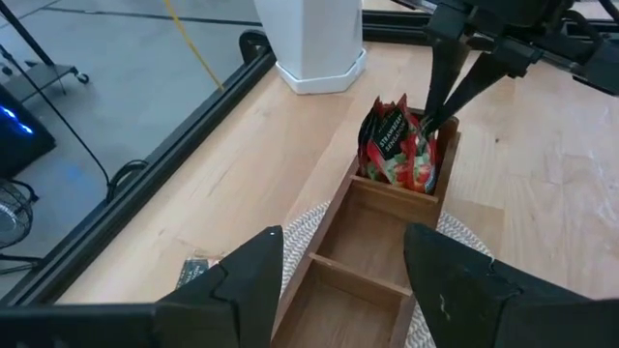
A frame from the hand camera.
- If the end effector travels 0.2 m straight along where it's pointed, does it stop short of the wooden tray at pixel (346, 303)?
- no
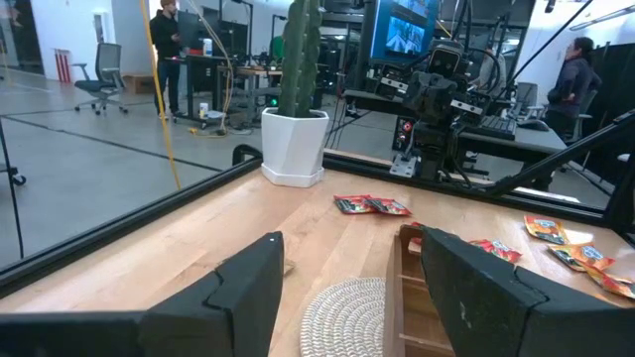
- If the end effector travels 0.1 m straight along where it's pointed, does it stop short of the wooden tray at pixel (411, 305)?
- yes
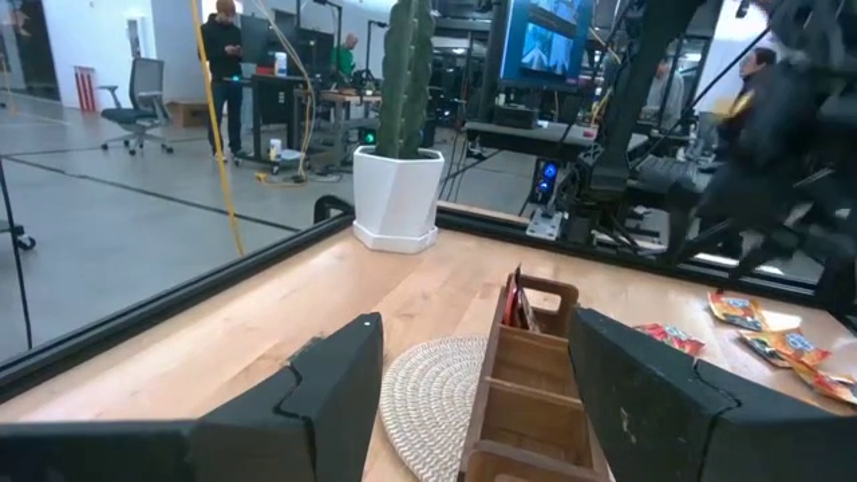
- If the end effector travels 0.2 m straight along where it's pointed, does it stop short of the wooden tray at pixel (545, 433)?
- no
